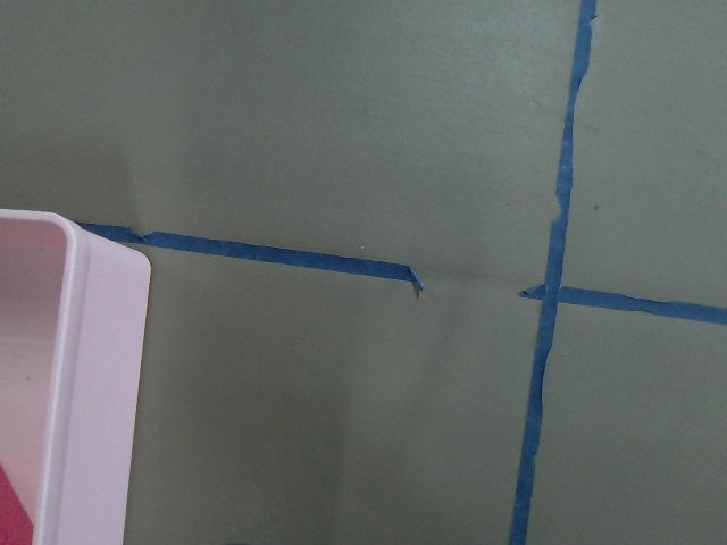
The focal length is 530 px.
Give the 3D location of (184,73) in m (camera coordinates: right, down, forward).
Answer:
(-0.120, -0.131, 0.349)

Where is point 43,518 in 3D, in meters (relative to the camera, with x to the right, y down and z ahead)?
(-0.143, 0.111, 0.233)

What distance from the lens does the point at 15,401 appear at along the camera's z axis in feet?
1.110

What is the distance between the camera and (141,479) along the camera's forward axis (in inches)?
13.25

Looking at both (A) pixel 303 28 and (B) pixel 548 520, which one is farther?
(A) pixel 303 28

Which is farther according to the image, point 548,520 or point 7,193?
point 7,193

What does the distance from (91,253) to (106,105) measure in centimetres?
14.8

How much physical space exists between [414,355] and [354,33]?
215 millimetres

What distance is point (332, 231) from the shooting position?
341 millimetres

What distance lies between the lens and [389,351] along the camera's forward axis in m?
0.335

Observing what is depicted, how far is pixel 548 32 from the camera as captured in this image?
1.121 ft

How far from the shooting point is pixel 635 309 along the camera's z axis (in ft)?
1.086

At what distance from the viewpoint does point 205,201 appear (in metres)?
0.344

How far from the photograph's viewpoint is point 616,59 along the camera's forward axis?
0.339 metres

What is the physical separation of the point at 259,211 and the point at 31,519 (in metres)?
0.246

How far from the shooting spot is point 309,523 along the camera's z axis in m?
0.332

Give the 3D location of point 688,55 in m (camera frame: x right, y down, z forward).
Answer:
(0.209, -0.140, 0.338)

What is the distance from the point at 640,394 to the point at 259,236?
0.261 m

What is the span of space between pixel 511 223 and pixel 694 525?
21.9 centimetres

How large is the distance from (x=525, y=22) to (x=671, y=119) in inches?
4.46
